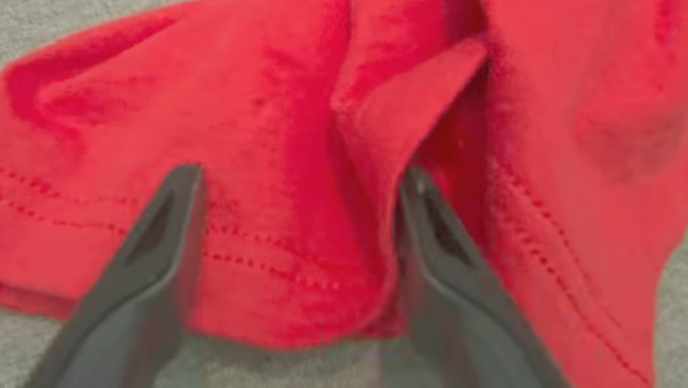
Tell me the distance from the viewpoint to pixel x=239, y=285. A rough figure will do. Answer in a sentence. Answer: The distance from the camera to pixel x=239, y=285 is 10 cm.
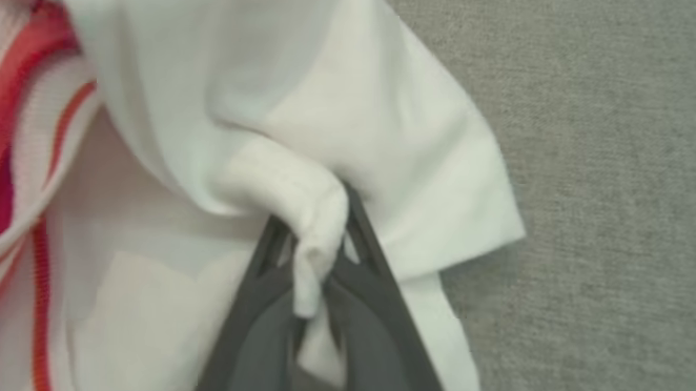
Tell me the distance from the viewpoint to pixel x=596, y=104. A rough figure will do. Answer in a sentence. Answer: The distance from the camera to pixel x=596, y=104 is 16 cm.
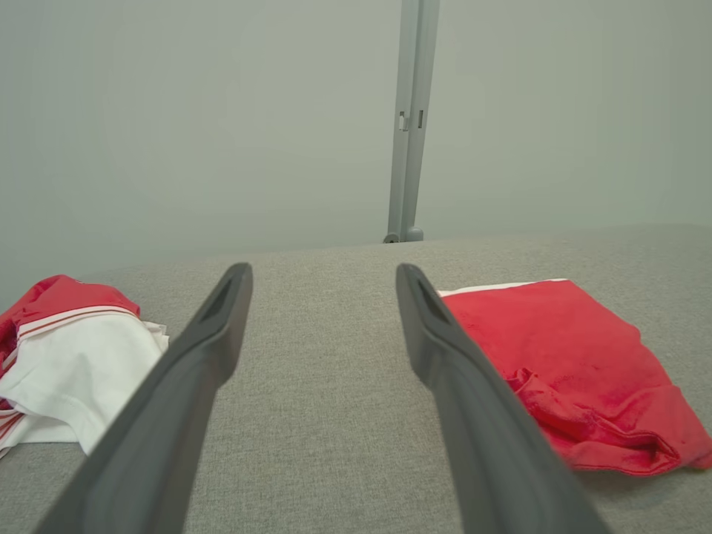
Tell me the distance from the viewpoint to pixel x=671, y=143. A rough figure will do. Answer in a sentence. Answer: The distance from the camera to pixel x=671, y=143 is 86 cm.
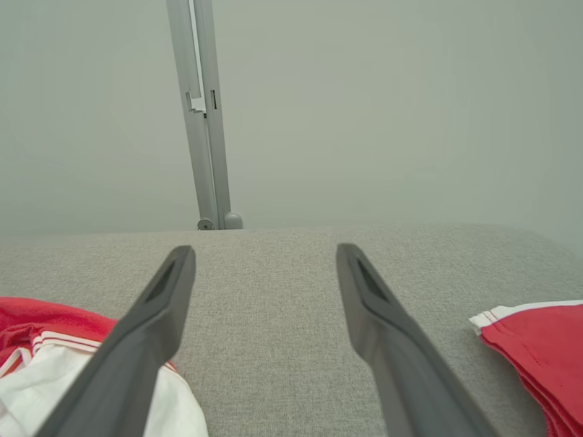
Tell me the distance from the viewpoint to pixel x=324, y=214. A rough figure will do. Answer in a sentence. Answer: The distance from the camera to pixel x=324, y=214 is 79 cm.
